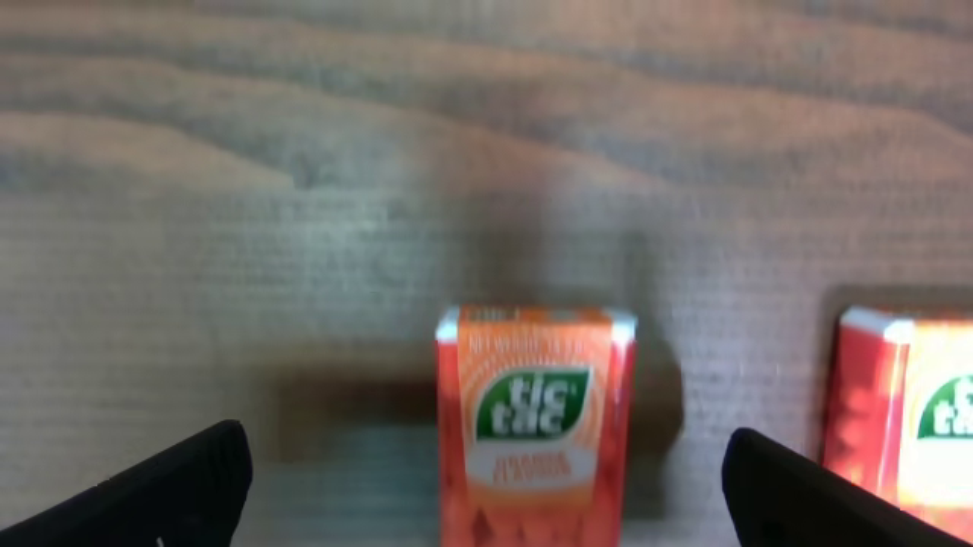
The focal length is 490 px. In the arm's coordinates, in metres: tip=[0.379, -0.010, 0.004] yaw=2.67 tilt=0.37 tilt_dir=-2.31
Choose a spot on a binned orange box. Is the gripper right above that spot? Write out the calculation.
Binned orange box: at (535, 362)
Spot straight below the gripper: (477, 457)
Gap right in the image ≈ 0.011 m
Gap up in the image ≈ 0.020 m
Image right, in the arm's axes = (cos(yaw), sin(yaw)) = (cos(2.67), sin(2.67)) = (-0.891, 0.454)
Image up, in the arm's axes = (-sin(yaw), cos(yaw)) = (-0.454, -0.891)
Move = gap right × image right + gap up × image up = 0.011 × (-0.891, 0.454) + 0.020 × (-0.454, -0.891) = (-0.019, -0.013) m
Target = tip + move = (0.379, -0.010) + (-0.019, -0.013) = (0.360, -0.023) m
Length of the move = √((-0.019)² + (-0.013)²) = 0.023 m
Lined up (within 0.02 m)? 0.023 ≥ 0.02, so no
